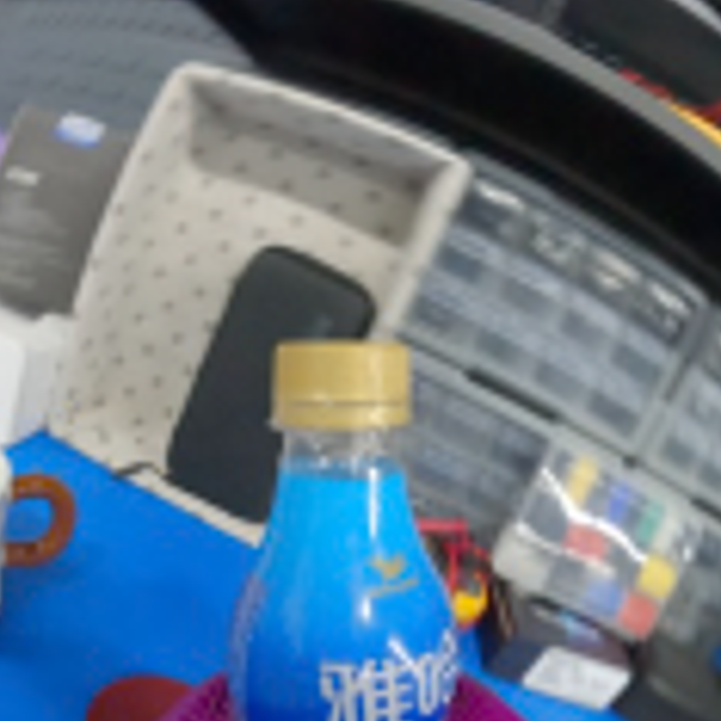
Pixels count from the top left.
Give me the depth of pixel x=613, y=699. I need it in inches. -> Roughly 15.4 in from the viewpoint.
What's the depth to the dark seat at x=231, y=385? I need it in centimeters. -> Roughly 41.1 cm from the viewpoint.
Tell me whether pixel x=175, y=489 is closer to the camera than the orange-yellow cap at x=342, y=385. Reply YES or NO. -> NO.
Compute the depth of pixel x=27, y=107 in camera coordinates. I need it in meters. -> 0.403 m from the camera.
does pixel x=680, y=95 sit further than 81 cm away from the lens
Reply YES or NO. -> NO.
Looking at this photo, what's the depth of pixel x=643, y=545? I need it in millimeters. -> Looks like 444 mm.
